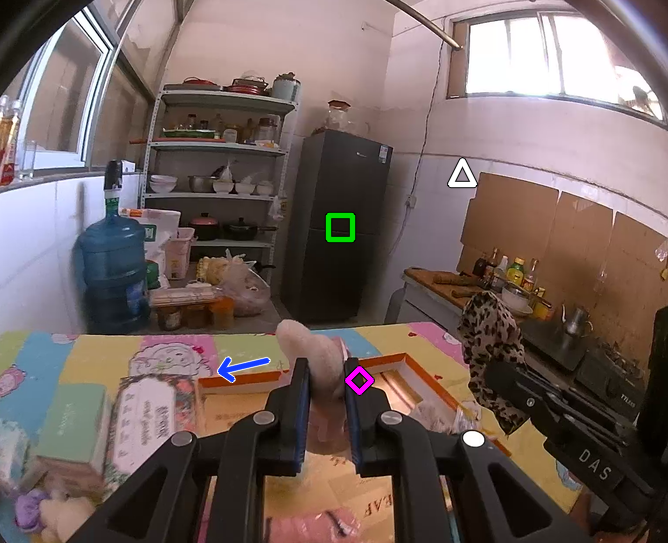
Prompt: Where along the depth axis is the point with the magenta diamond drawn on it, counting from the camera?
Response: 9.9 cm

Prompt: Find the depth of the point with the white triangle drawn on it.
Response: 155.3 cm

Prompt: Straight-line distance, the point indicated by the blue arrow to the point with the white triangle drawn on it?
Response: 178.2 cm

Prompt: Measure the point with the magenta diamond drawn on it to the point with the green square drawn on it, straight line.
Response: 187.0 cm

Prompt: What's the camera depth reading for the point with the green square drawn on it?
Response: 193.4 cm

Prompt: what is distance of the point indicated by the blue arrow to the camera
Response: 31.6 cm

